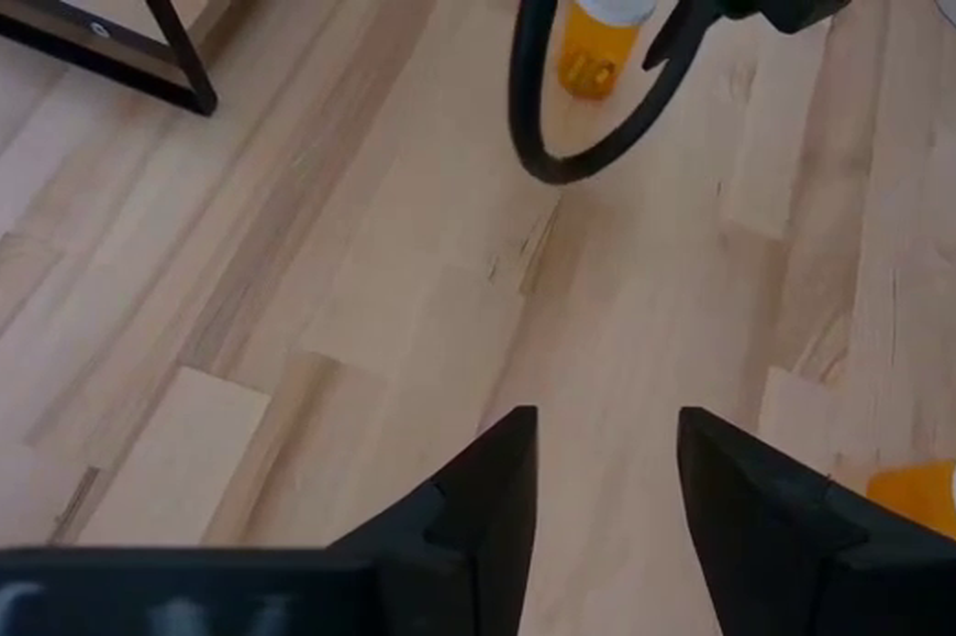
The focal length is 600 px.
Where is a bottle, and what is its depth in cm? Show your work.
Location: (597, 57)
Edges: (563, 39), (630, 51)
Span in the image = sqrt((630 - 563)^2 + (51 - 39)^2) = 68 px
Physical span: about 3.8 cm
Distance = focal length * physical span / span in the image = 600 * 3.8 / 68 = 33.5 cm
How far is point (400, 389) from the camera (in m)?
0.28
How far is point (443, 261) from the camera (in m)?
0.31
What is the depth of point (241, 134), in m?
0.30
